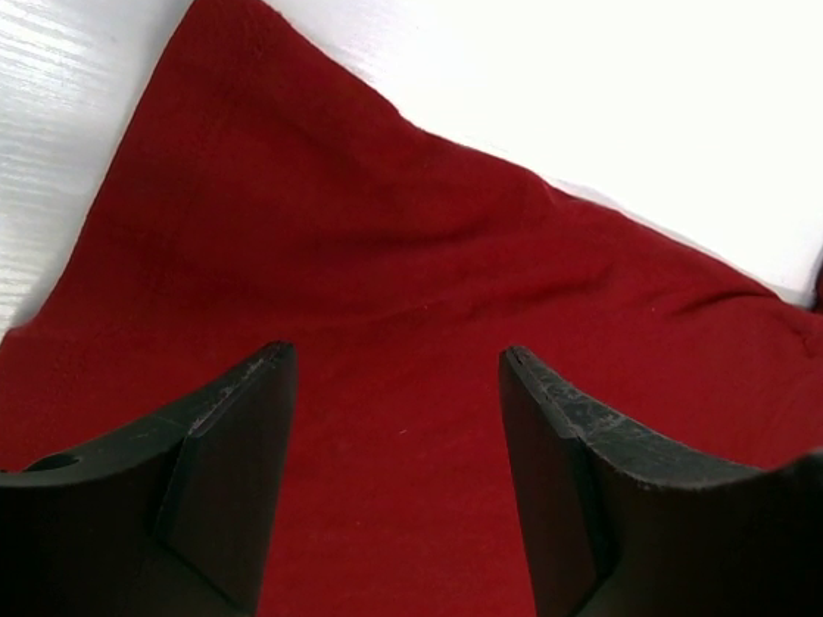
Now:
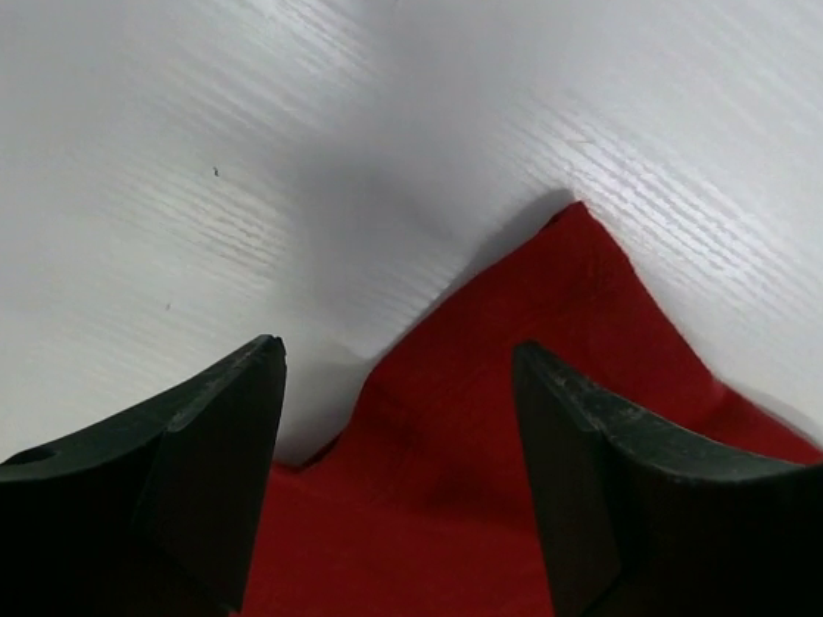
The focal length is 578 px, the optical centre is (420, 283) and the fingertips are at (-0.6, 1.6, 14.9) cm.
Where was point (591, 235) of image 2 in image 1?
out of view
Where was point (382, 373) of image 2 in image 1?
[103, 202]
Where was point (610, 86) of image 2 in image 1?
out of view
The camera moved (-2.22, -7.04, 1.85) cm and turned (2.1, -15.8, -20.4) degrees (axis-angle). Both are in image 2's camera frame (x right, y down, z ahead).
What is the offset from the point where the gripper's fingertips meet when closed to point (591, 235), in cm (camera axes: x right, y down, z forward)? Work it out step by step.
Same point in image 1: out of view, so can't triangulate
Depth: about 15.9 cm
Right of the camera = (x - centre x) * depth / focal length = (591 - 420) * 15.9 / 578 = 4.7 cm
Down from the camera = (y - centre y) * depth / focal length = (235 - 283) * 15.9 / 578 = -1.3 cm
From the fingertips = (right, down, depth) - fingertips = (4.7, -1.3, 15.9) - (-0.6, 1.6, 14.9) = (5.3, -2.9, 1.0) cm
Between the fingers? no
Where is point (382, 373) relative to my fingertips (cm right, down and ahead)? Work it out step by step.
Same point in image 1: (103, 202)
Lens distortion: small
With the camera's turn undone = (103, 202) rotated by (-2.1, 15.8, 20.4) degrees = (324, 161)
Disparity in y = 161 - 373 = -212 px
Pixels from centre = 161 - 283 = -122 px
Depth = (focal length * move down - pixels from centre * move ahead) / disparity = (578 * (-7.04) - (-122) * 1.85) / (-212) = (-4069.12 - (-225.7)) / (-212) = -3843.42 / (-212) = 18.1 cm
Right of the camera = (x - centre x) * depth / focal length = (382 - 420) * 18.1 / 578 = -1.2 cm
Down from the camera = (y - centre y) * depth / focal length = (373 - 283) * 18.1 / 578 = 2.8 cm
From the fingertips = (right, down, depth) - fingertips = (-1.2, 2.8, 18.1) - (-0.6, 1.6, 14.9) = (-0.6, 1.2, 3.2) cm
Between the fingers? no
